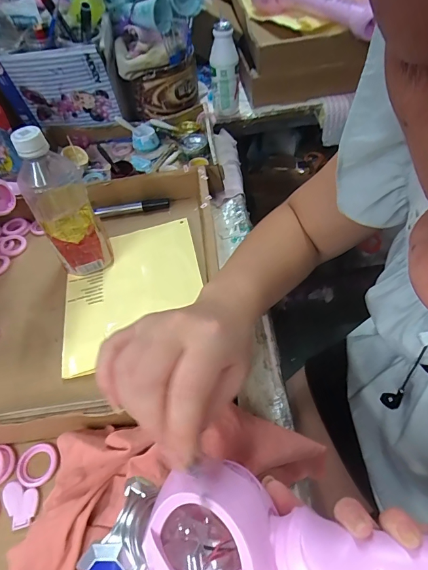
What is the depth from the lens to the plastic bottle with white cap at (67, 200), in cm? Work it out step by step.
Edge pixels: (23, 126), (96, 272)
True size parallel to the image plane ≈ 19.4 cm
Size in the image = √((96 - 23)² + (272 - 126)²) = 163 px
Focal length ≈ 370 px
Distance from the camera = focal length · true size / size in the image = 370 · 19.4 / 163 = 44.0 cm
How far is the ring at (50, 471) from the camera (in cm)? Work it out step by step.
Edge pixels: (37, 443), (37, 487)
True size parallel to the image plane ≈ 4.2 cm
Size in the image = 487 - 443 = 44 px
Distance from the camera = focal length · true size / size in the image = 370 · 4.2 / 44 = 35.3 cm
